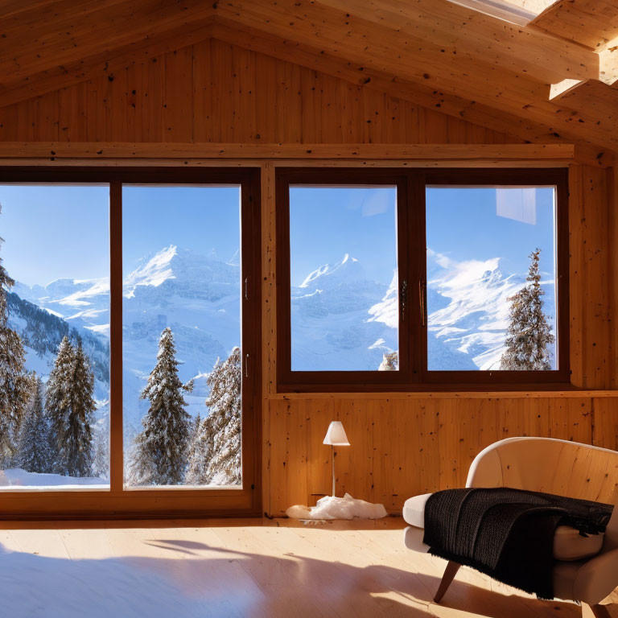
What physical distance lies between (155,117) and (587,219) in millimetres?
2844

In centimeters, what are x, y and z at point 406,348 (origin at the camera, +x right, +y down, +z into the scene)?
(63, 25, 423)

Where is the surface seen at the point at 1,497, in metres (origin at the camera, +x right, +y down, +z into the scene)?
(-1.91, 1.17, 4.07)

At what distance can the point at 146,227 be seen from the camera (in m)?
4.21

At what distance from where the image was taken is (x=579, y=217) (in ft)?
13.9

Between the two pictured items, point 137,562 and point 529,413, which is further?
point 529,413

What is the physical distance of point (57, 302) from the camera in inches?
164

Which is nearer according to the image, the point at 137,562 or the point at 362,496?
the point at 137,562

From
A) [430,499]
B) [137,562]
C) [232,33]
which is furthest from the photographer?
[232,33]

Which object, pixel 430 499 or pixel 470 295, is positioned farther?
pixel 470 295

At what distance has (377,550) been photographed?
344cm

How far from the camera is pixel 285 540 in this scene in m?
3.63

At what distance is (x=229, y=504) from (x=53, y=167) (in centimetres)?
242

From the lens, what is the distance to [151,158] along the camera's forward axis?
411 cm

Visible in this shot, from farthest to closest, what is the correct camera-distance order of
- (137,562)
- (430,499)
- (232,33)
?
(232,33) > (137,562) > (430,499)

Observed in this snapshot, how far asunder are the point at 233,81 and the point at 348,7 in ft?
3.35

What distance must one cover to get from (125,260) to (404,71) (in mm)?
2094

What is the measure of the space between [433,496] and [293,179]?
7.52 feet

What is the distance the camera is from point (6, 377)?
414 centimetres

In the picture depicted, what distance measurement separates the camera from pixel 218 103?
4.16m

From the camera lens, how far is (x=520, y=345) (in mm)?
4281

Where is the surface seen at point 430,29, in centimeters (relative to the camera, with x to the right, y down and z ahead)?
(63, -146, 341)

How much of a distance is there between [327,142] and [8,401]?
2.60m
